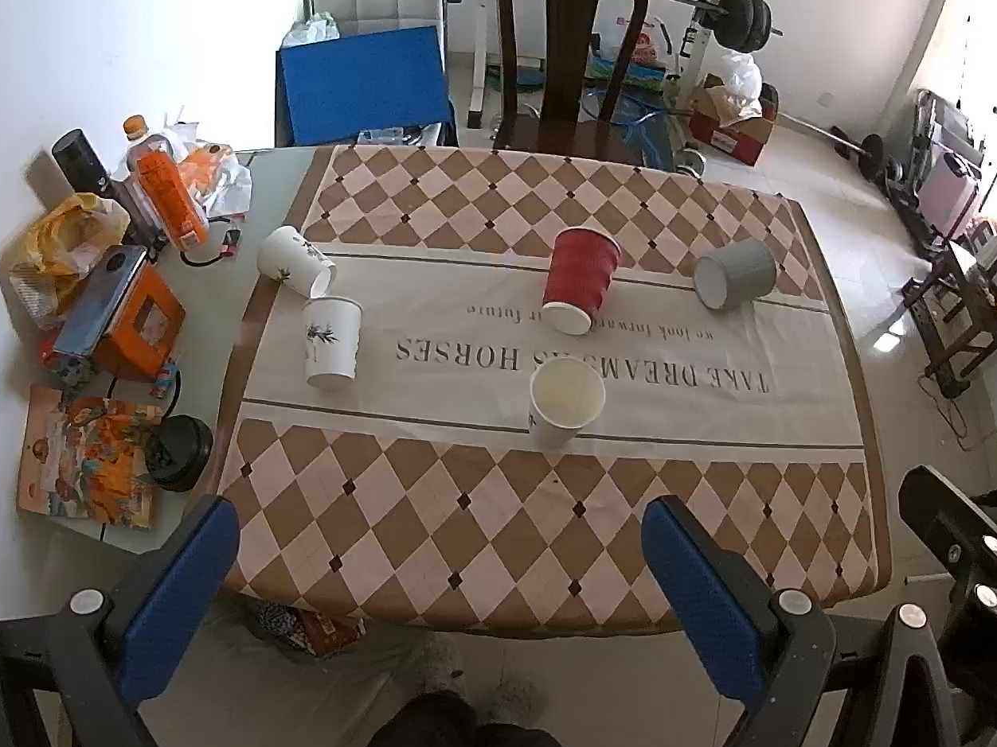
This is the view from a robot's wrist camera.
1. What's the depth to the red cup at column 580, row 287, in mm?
It's 538 millimetres away.
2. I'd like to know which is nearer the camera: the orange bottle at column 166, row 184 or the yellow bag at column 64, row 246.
The yellow bag, I think.
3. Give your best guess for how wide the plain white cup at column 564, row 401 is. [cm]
Probably around 7.2 centimetres.
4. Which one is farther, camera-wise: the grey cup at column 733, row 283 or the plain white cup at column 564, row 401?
the grey cup
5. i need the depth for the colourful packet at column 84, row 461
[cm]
Close to 45.2 centimetres.
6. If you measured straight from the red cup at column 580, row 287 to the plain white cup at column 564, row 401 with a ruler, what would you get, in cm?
Somewhere around 15.6 centimetres.
